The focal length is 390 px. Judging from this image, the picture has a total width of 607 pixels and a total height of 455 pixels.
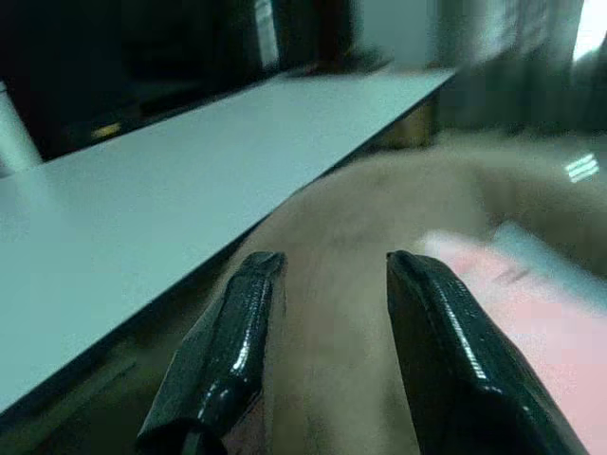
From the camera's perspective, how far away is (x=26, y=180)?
0.83 m

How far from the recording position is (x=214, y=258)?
445 mm

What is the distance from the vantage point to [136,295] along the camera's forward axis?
39.3 centimetres

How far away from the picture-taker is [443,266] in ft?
0.29

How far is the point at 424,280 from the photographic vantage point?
0.08 metres

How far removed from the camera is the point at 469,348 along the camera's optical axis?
0.06 metres

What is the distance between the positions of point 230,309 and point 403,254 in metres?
0.05

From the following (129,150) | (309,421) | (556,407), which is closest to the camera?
(556,407)

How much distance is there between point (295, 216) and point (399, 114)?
54.7 centimetres

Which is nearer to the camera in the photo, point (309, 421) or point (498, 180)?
point (309, 421)

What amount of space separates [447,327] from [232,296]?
0.04 metres

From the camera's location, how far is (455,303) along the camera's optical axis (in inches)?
2.80

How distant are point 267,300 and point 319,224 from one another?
38.0cm

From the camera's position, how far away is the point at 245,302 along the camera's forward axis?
0.234 feet

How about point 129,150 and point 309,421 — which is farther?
point 129,150

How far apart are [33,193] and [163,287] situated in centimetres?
56.6

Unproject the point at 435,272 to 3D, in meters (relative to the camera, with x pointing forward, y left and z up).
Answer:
(0.083, -0.028, -0.010)

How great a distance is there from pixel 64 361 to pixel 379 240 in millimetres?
339

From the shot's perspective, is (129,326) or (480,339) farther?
(129,326)

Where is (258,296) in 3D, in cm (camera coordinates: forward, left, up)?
(7.4, 0.9, -1.3)

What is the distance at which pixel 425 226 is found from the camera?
52.9 cm

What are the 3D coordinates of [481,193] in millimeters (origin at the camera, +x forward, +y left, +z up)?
(606, -273, 53)

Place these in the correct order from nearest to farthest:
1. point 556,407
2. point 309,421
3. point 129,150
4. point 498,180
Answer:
point 556,407, point 309,421, point 498,180, point 129,150
